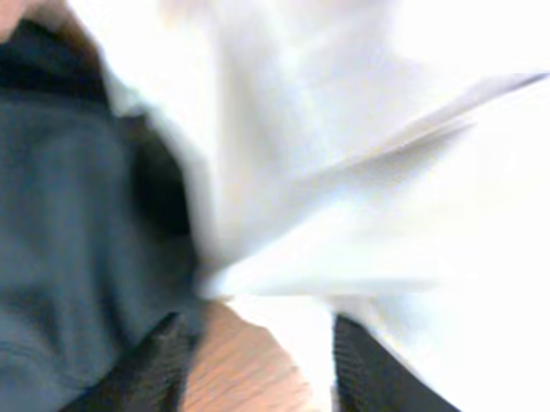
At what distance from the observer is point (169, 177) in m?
0.138

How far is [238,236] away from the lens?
13.4 cm

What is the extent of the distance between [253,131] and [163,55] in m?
0.042

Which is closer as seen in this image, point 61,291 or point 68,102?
point 68,102

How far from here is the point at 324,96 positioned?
120 millimetres

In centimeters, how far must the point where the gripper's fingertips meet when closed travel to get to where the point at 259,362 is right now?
4.7

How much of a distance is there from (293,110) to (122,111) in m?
0.067

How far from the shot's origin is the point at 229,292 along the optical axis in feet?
0.453

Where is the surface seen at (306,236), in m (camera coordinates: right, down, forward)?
(0.010, 0.010, 0.127)

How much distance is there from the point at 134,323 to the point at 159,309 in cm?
1.5

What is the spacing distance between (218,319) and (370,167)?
0.259 feet

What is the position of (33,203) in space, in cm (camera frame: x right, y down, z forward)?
(-10.7, -0.1, 15.9)

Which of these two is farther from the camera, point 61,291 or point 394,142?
point 61,291

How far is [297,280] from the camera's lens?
12.9 centimetres

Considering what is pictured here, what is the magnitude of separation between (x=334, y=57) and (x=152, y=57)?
0.064 meters

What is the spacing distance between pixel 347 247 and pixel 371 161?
2.9 cm

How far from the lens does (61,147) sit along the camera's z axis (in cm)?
14.8

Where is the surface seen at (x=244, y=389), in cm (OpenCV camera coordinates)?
(-1.2, 7.0, 14.1)

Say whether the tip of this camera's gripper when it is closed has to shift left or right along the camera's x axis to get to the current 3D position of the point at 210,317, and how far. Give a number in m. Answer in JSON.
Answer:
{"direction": "left", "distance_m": 0.020}

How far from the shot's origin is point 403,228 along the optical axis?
0.388 feet

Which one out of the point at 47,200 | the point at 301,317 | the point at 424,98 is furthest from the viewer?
the point at 47,200

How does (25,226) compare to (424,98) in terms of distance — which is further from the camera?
(25,226)

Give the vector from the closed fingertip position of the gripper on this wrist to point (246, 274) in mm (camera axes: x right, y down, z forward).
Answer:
(-5, -10, 40)

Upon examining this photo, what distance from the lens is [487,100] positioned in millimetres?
104

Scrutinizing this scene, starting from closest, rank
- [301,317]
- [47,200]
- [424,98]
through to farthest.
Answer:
[424,98], [301,317], [47,200]

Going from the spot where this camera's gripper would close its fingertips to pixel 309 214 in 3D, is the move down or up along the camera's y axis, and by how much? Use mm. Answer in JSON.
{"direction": "up", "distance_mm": 32}

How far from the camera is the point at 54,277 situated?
0.164 metres
